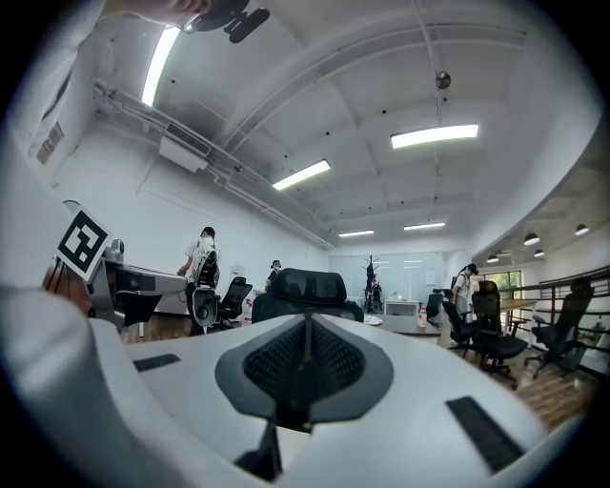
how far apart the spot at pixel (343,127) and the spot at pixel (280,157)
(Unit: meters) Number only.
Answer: 1.487
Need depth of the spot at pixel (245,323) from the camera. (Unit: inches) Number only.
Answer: 95.0
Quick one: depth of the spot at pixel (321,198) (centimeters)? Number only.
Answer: 430.0
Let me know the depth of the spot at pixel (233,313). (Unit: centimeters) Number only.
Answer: 209.5
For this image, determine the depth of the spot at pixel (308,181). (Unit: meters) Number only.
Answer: 3.617
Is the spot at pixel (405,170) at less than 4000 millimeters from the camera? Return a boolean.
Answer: True
